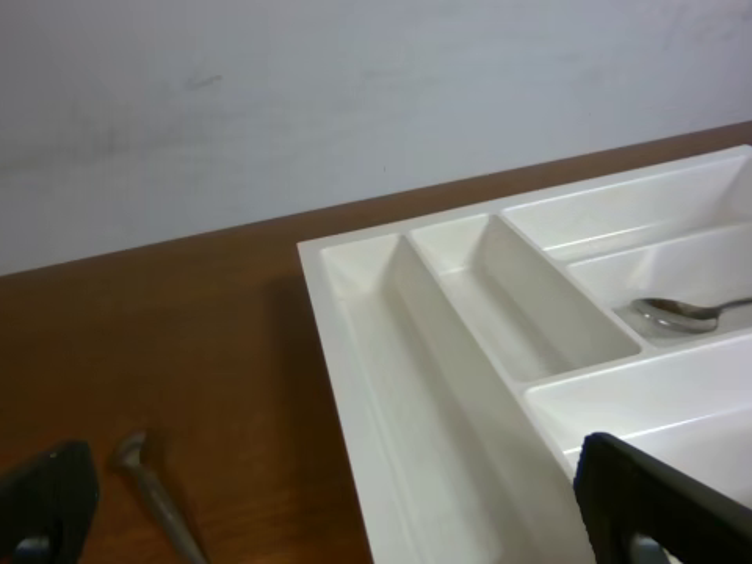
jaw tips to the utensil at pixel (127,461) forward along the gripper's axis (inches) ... 6.4
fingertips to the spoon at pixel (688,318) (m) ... 0.355
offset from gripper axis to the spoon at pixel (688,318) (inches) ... 9.6 right / 4.1 down
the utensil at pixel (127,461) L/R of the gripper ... left
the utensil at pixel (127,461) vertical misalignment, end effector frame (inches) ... 6.5 down
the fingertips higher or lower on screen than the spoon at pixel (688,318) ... lower
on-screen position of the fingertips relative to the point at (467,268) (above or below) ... below
